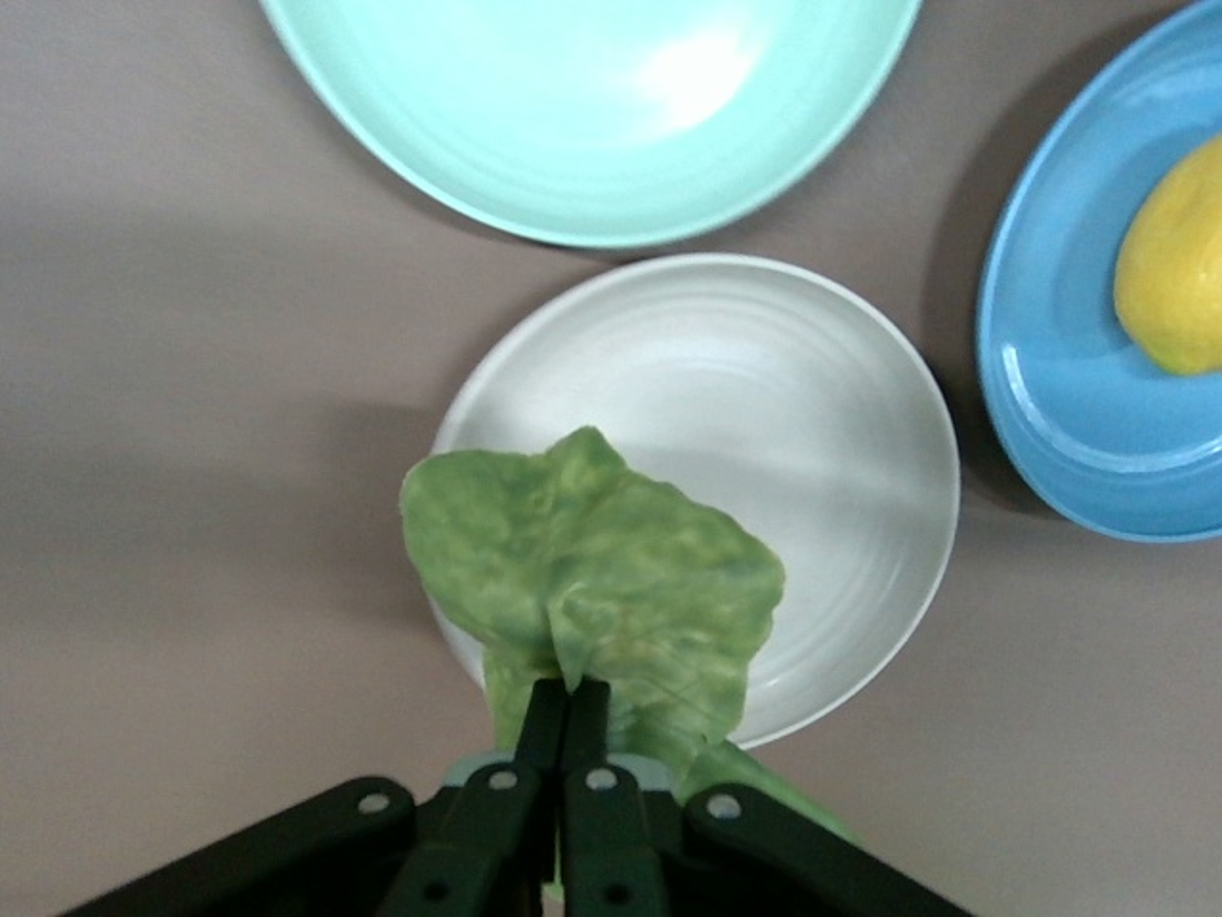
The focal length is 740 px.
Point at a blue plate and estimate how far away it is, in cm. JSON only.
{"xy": [1114, 438], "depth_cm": 28.3}
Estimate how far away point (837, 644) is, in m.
0.294
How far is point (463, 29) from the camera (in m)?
0.219
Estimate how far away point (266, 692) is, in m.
0.292
